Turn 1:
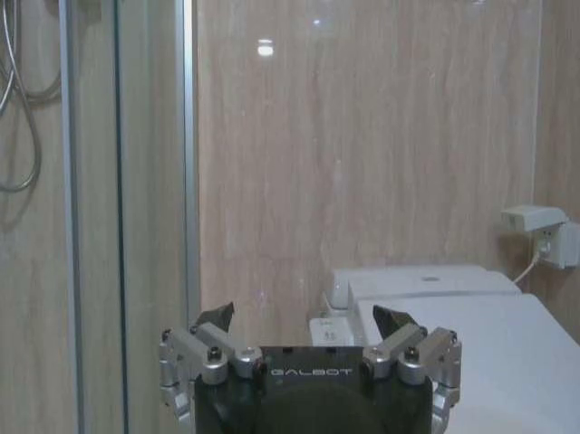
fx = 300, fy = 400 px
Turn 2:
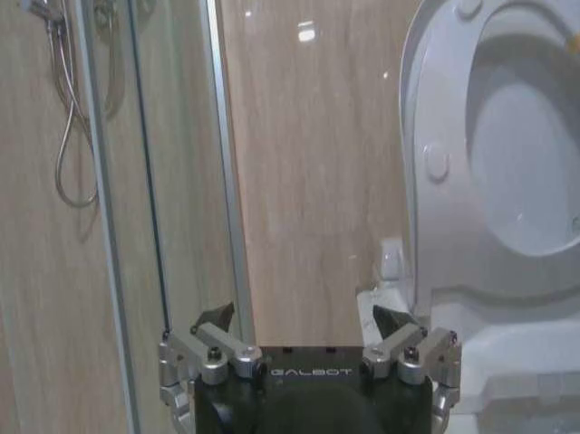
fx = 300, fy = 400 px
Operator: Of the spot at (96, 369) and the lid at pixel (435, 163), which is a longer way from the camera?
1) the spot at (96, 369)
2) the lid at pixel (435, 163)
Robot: 1)
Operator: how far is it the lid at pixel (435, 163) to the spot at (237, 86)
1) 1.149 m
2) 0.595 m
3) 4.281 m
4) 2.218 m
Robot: 2)
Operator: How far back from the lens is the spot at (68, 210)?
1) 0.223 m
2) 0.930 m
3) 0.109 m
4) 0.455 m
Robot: 2)
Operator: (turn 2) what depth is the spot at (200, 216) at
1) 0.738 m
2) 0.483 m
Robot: 1)
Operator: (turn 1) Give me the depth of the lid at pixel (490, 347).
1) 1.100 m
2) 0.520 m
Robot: 2)
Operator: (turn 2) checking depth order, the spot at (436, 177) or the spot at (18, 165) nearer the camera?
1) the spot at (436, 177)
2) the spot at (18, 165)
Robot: 1)
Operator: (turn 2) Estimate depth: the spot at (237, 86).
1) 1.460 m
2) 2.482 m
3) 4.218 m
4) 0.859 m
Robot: 4)
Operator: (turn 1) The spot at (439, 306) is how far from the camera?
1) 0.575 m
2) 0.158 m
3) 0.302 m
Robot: 1)
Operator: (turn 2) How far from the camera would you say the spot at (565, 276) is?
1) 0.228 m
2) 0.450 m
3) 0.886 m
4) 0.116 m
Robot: 2)
